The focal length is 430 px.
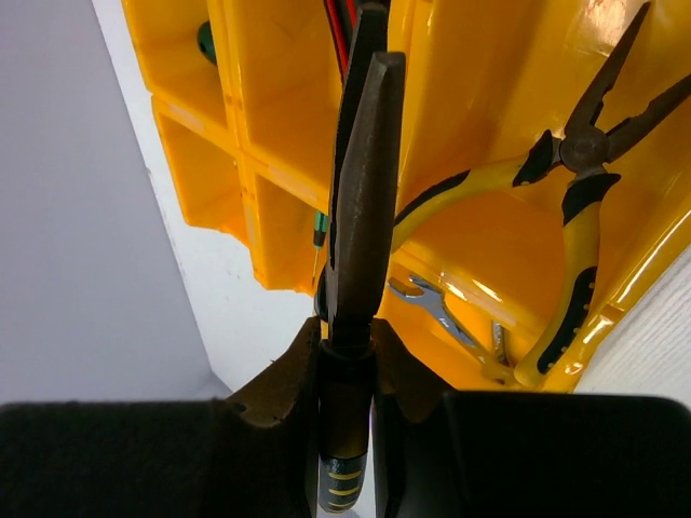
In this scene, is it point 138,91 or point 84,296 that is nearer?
point 138,91

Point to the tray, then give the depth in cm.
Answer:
(271, 130), 28.1 cm

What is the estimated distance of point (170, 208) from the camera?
26.89 inches

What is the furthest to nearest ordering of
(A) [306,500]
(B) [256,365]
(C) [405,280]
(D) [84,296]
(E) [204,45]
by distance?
(B) [256,365] → (D) [84,296] → (E) [204,45] → (C) [405,280] → (A) [306,500]

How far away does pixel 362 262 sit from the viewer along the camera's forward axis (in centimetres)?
9.8

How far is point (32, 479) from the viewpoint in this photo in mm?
30

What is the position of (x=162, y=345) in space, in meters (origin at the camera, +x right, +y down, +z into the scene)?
(-0.412, 0.184, 0.925)

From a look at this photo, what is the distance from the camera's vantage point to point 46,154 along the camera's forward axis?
54.1 centimetres

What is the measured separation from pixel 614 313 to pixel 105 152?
2.122 feet

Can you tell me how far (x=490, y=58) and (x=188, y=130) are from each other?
0.28 meters

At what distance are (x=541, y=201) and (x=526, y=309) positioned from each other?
0.07 m

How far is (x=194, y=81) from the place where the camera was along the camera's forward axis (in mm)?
328

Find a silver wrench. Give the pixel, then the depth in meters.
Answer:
[427,303], 0.256 meters

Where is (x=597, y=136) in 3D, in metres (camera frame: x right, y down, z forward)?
(0.102, -0.052, 0.173)

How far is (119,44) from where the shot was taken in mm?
500

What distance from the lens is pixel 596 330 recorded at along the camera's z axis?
0.566 feet

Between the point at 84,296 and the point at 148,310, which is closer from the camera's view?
the point at 84,296

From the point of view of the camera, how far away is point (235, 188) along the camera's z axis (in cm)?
45.4

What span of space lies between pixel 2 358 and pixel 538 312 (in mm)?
789
